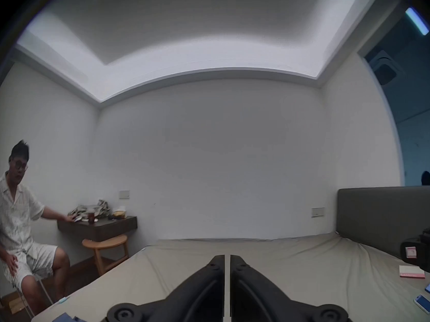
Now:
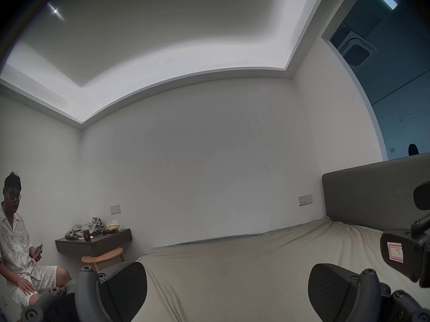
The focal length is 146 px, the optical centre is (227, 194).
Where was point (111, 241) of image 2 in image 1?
[116, 228]
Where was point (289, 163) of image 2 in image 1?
[307, 173]
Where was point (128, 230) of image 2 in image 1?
[135, 218]
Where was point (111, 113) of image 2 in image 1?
[133, 96]
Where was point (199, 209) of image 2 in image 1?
[211, 206]
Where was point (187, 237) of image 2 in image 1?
[195, 233]
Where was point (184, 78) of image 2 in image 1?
[213, 71]
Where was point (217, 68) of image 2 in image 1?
[248, 66]
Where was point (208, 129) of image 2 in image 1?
[232, 127]
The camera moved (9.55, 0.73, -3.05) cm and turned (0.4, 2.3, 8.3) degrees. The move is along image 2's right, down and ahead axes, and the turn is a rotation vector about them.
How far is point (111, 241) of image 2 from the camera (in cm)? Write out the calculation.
In image 1: (116, 228)
Lens distortion: too large to triangulate
Estimated depth ≈ 107.2 cm
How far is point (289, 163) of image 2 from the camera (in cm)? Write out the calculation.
In image 1: (307, 173)
Lens distortion: too large to triangulate
Estimated depth ≈ 146.1 cm
